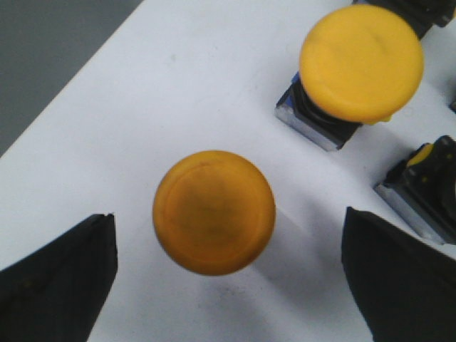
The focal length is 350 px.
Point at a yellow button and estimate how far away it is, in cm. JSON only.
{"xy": [214, 211], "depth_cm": 10.5}
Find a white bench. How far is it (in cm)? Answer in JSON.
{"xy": [179, 78], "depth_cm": 19.0}
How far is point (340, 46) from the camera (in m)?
0.110
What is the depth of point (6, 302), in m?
0.060
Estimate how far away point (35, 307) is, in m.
0.067
